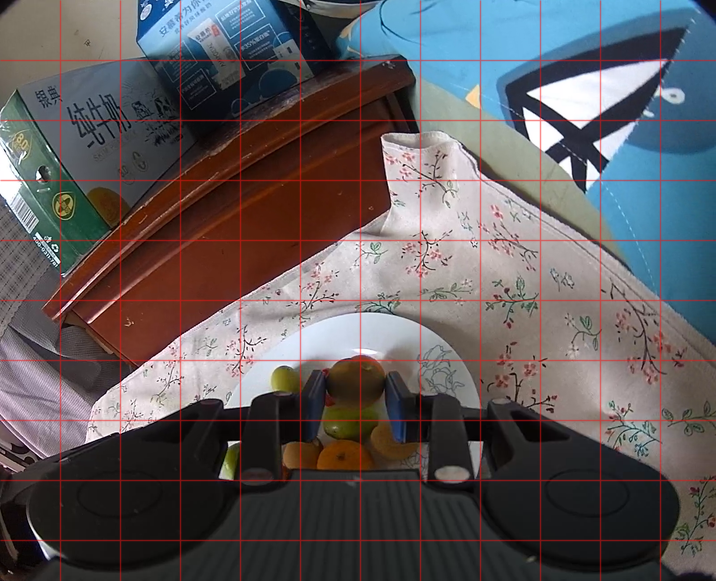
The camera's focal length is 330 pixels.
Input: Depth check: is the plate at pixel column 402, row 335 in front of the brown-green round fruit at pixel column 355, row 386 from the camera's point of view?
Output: no
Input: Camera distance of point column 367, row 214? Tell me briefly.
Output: It's roughly 0.338m from the lens.
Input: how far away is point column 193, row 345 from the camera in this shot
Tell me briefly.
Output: 0.355m from the camera.
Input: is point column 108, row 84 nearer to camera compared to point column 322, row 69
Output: yes
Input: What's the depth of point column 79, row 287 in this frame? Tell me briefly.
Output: Looks like 0.277m.
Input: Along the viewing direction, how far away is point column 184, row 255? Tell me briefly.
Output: That's 0.311m.
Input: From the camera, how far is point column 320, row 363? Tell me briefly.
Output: Its depth is about 0.264m.
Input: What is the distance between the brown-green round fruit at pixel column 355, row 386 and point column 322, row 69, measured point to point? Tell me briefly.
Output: approx 0.444m
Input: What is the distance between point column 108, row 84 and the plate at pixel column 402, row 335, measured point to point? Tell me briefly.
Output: Straight line: 0.462m.
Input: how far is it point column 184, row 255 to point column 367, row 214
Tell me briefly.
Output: That's roughly 0.194m.
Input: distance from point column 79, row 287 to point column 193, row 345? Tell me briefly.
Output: Best guess: 0.155m.
